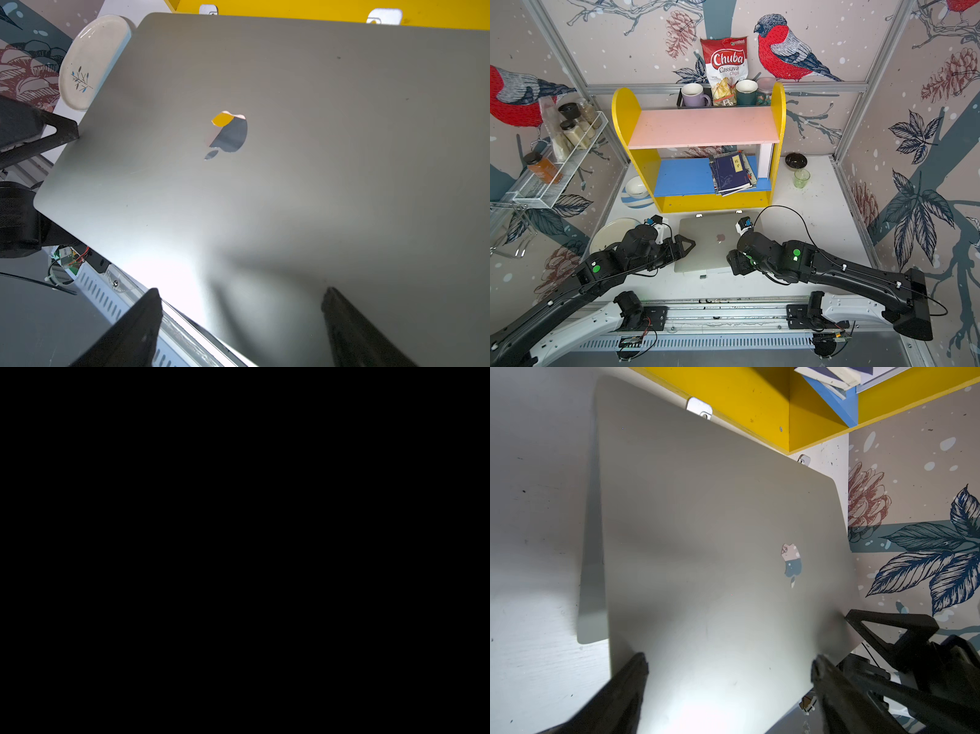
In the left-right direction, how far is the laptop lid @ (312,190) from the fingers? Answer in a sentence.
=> The horizontal offset in the image from the tool tip to the laptop lid @ (312,190) is 0.040 metres right.
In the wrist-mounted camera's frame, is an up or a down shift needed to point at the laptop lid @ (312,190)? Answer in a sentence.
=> Per the wrist feed, pointing the jaws at the laptop lid @ (312,190) needs a move up.
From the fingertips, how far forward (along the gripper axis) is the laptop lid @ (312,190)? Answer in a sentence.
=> For the fingertips to be even with the laptop lid @ (312,190), the arm must advance 0.042 metres.
